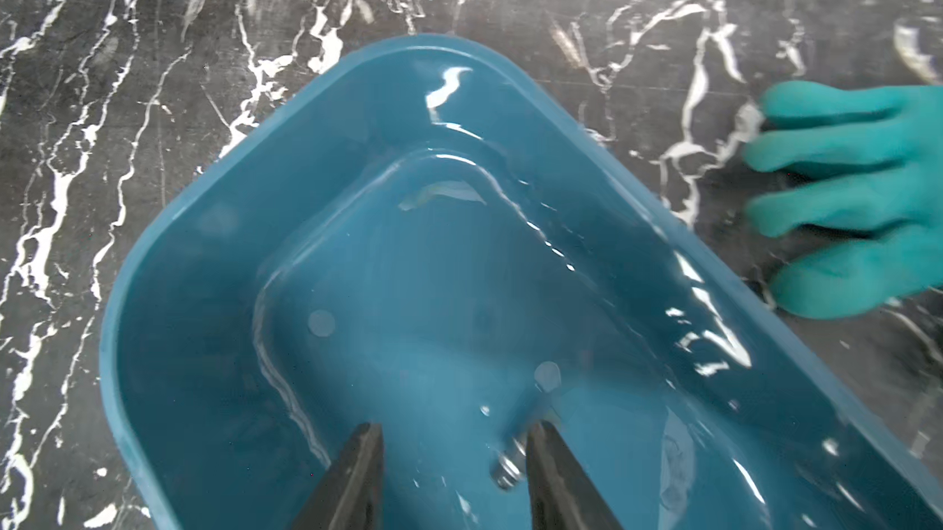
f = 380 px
The teal-green rubber glove at pixel <876, 200> within 8 centimeters of the fingers' ends? Yes or no?
No
